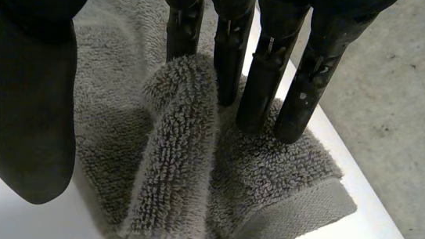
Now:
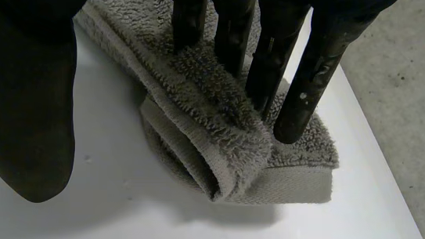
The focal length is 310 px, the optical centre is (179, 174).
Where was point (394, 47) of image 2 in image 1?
[375, 102]
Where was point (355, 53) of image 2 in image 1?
[341, 108]
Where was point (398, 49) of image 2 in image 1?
[379, 104]
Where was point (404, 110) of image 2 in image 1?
[392, 157]
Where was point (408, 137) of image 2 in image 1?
[401, 182]
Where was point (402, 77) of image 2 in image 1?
[386, 129]
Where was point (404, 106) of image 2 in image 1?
[392, 154]
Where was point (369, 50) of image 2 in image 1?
[353, 105]
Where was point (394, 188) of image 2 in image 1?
[395, 232]
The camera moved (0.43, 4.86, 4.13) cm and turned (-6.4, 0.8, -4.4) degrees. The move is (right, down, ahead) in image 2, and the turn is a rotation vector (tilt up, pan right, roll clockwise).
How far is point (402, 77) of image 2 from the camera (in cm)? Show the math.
Match in image 1: (386, 129)
Lens distortion: small
Corrected for the turn = (386, 129) rotated by (6.4, -0.8, 4.4) degrees = (388, 110)
Disparity in y = 110 - 77 = 33 px
Pixels from centre = 110 - 174 = -64 px
Depth = (focal length · move down - pixels from centre · move ahead) / disparity = (310 · 4.86 - (-64) · 4.13) / 33 = (1506.6 - (-264.32)) / 33 = 1770.92 / 33 = 53.7 cm
